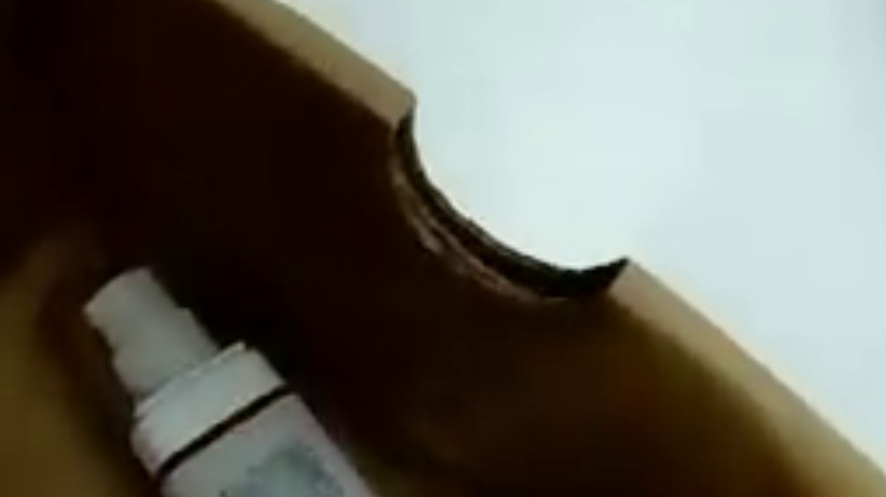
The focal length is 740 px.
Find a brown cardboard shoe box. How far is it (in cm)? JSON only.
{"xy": [85, 99], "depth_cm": 10.9}
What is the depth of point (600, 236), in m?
0.191
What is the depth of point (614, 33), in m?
0.226
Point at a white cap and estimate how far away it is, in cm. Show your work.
Pixel: (148, 334)
Edge pixels: (110, 353), (180, 307)
Span in the image = √((180 − 110)² + (353 − 307)²) = 84 px
Actual span ≈ 1.4 cm
Distance = focal length × actual span / span in the image = 740 × 1.4 / 84 = 12.3 cm
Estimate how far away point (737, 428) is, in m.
0.077
